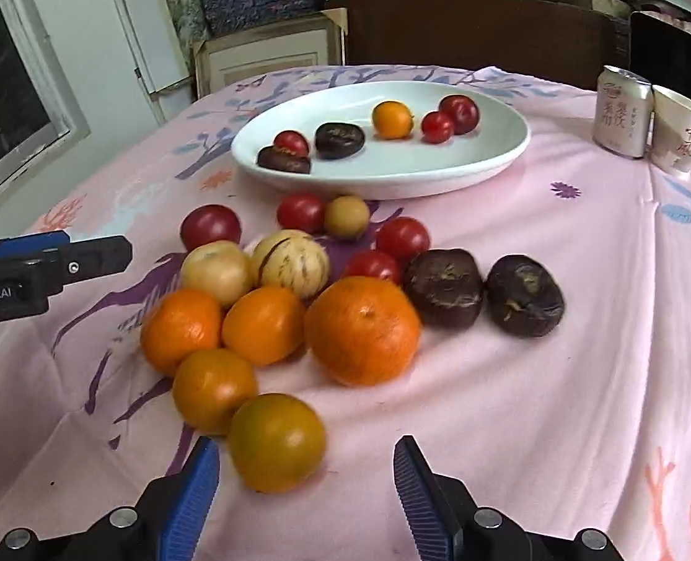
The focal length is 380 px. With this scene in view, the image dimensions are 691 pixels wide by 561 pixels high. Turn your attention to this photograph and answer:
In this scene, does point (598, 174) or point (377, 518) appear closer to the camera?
point (377, 518)

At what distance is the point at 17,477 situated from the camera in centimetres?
13.8

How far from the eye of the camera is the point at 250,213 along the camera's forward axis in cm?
28.1

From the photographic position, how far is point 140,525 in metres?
0.060

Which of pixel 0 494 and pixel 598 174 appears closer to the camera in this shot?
pixel 0 494

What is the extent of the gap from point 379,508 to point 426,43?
1219mm

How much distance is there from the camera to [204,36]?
4.396ft

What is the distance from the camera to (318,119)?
1.273 ft

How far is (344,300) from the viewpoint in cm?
15.1

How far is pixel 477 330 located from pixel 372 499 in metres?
0.095

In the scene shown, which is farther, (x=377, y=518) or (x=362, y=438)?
(x=362, y=438)

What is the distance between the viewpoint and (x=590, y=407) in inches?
5.43

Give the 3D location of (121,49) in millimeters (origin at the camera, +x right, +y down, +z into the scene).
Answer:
(-782, -917, 1060)

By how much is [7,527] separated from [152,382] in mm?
132

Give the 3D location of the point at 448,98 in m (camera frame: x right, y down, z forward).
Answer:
(0.097, -0.172, 0.319)

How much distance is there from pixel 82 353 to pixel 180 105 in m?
1.506

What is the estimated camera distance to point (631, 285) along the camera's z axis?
0.606ft

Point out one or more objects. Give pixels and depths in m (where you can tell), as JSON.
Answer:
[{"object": "can", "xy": [622, 112]}, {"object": "greenish orange", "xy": [278, 443], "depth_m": 0.119}]
